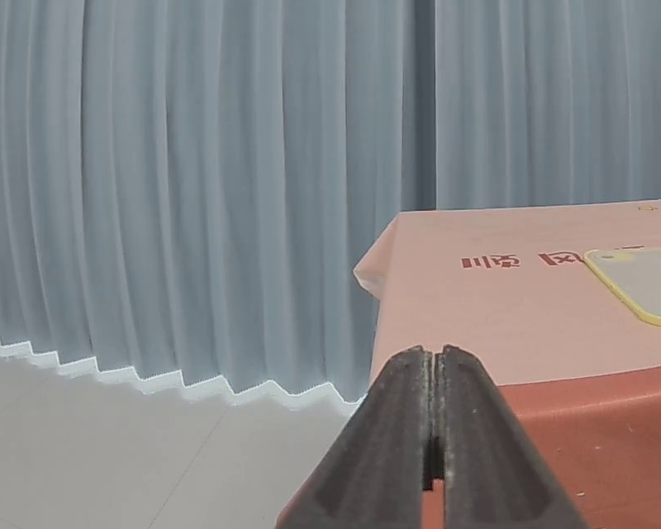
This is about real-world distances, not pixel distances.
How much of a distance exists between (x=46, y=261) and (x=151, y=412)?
694mm

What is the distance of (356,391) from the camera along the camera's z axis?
1501 millimetres

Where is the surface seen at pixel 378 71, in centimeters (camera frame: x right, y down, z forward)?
(13.1, -56.0, 116.3)

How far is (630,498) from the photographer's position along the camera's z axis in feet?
0.726

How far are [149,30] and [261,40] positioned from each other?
1.370 feet

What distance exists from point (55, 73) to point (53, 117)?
0.527 ft

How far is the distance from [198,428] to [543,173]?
4.504 ft

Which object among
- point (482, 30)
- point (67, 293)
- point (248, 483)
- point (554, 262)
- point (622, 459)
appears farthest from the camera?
point (67, 293)

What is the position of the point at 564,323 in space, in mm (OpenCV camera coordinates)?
(177, 54, 310)

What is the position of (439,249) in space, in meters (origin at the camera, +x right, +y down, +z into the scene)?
(0.139, -0.017, 0.550)

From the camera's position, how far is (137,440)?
4.451 ft

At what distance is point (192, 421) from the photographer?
1476mm

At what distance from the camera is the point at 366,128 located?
4.021 ft

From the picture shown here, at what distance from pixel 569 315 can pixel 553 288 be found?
6.3 cm

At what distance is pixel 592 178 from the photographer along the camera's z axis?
1.159m

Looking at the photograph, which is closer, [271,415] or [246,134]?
[246,134]

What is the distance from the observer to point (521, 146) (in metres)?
1.166

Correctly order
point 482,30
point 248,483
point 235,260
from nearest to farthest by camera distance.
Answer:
1. point 482,30
2. point 248,483
3. point 235,260

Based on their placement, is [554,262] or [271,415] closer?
[554,262]

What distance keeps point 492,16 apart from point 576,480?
1234 mm

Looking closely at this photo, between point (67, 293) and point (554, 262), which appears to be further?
point (67, 293)

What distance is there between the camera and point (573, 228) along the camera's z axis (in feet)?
1.891

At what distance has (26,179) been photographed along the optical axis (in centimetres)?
153.4
